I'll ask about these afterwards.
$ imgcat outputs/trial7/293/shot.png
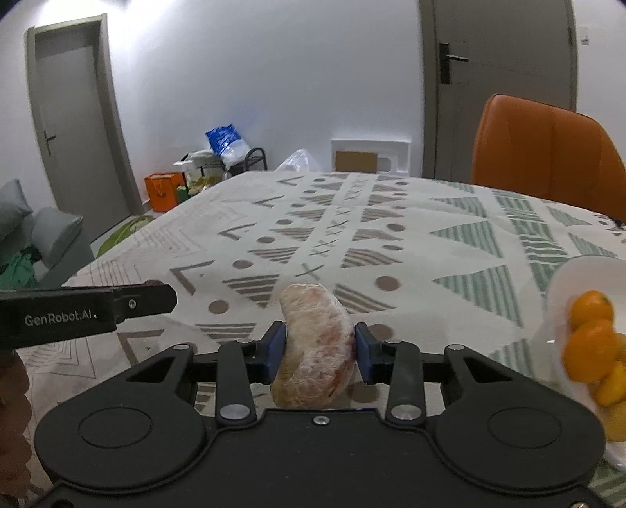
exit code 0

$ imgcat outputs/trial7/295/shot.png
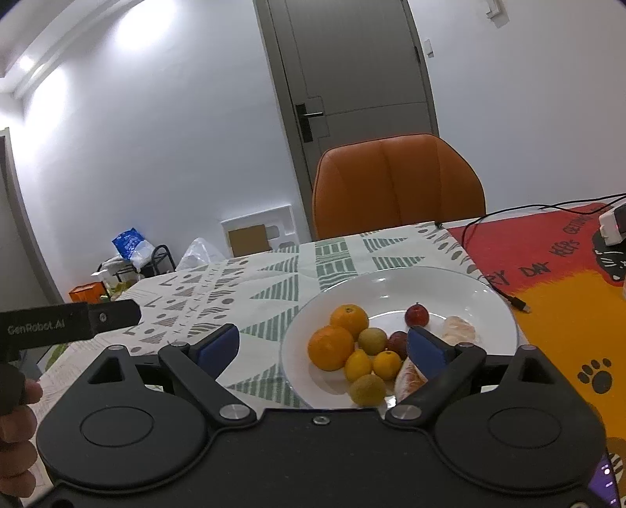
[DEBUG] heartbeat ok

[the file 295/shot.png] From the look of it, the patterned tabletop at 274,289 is 0.42 m from the camera.
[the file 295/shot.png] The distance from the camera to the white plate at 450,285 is 0.29 m.
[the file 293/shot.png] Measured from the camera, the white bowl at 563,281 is 0.16 m away.
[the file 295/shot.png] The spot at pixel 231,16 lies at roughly 1.26 m from the camera.
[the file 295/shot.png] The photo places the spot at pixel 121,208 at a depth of 1.75 m.
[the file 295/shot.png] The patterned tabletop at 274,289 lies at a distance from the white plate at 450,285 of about 0.24 m.
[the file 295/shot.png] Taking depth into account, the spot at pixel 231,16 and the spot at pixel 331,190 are 1.52 m apart.
